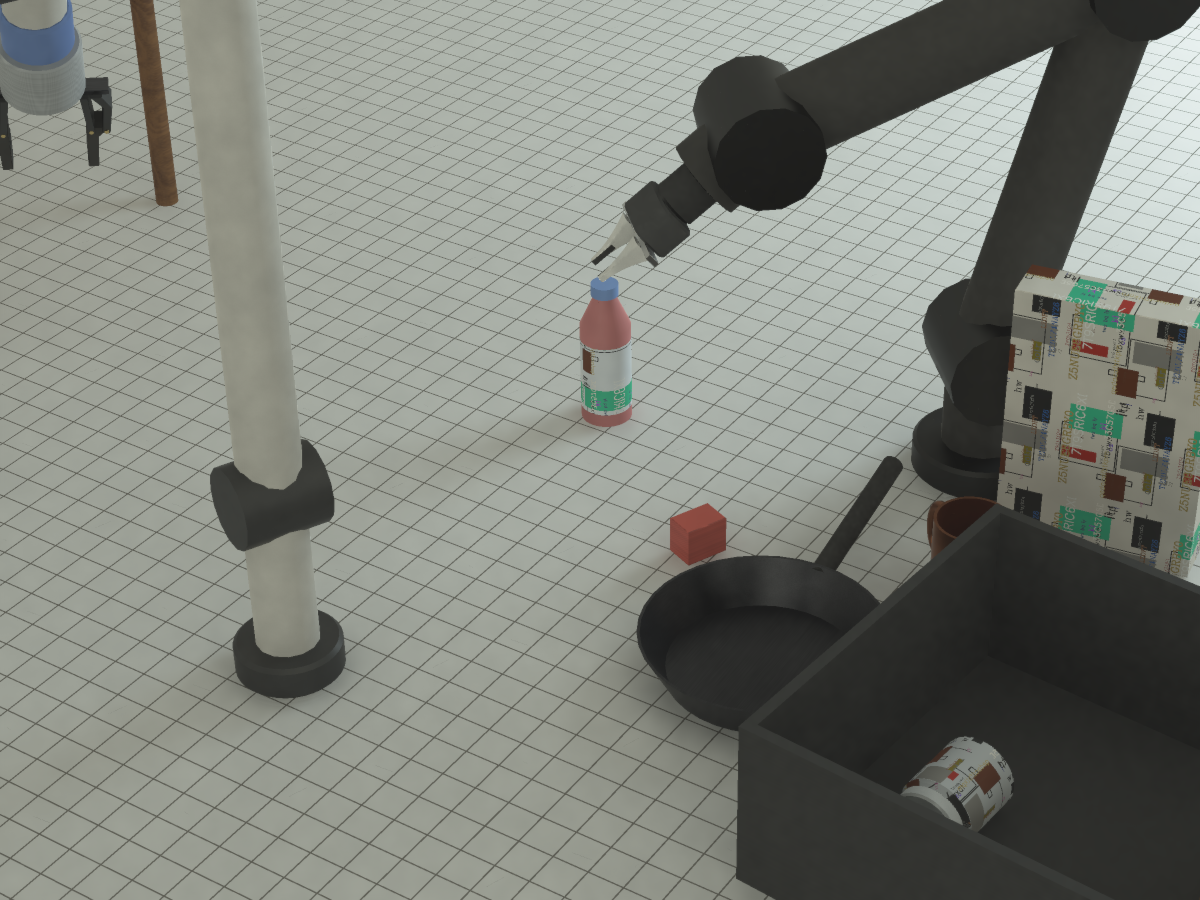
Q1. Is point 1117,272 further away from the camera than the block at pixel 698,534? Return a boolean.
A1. True

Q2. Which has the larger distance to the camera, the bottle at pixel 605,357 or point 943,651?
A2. The bottle at pixel 605,357

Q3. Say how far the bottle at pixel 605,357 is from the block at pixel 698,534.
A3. Roughly 0.27 metres

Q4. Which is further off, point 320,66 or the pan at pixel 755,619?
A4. Point 320,66

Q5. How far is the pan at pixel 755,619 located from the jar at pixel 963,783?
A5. Roughly 0.36 metres

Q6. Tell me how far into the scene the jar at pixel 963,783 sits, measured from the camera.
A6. Roughly 2.15 metres

